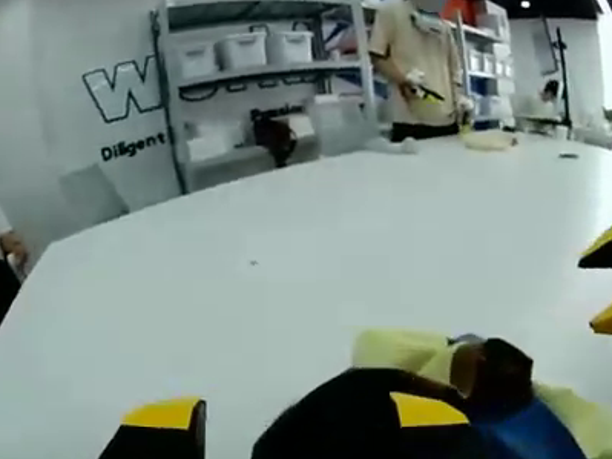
Input: How much farther into the scene does the spot at pixel (86, 99) lie than the spot at pixel (565, 306) (cm)? Format: JSON
Output: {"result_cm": 162.5}
Input: camera distance: the spot at pixel (118, 206) less than the spot at pixel (353, 186)? Format: JSON
Output: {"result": false}
Input: As seen in the photo, which lies farther from the camera: the spot at pixel (264, 188) or the spot at pixel (310, 244)? Format: JSON
Output: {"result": "spot at pixel (264, 188)"}
Input: Quick sanity check: the spot at pixel (235, 165) more than 300cm out from the camera? Format: JSON
Output: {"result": false}
